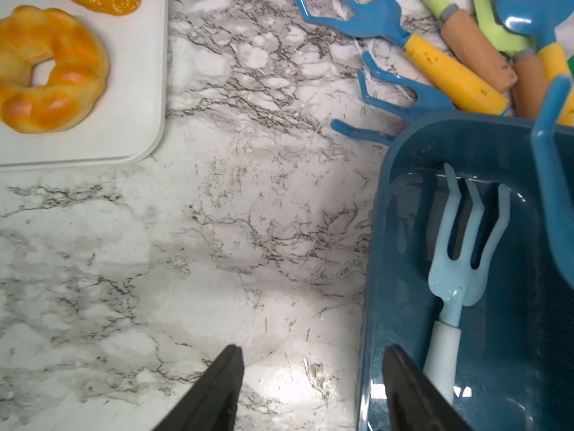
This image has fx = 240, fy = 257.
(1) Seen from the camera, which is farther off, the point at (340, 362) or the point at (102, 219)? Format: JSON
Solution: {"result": "point at (102, 219)"}
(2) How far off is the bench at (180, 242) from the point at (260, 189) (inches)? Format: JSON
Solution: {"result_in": 3.1}
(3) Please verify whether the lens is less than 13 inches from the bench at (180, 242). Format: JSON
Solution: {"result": true}
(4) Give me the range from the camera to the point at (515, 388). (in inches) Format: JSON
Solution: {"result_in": 6.5}
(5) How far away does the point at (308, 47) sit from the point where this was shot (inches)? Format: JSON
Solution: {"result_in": 9.1}
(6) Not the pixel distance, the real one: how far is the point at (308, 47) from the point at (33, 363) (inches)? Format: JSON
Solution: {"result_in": 13.5}
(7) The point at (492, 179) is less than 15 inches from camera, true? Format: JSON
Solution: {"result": true}
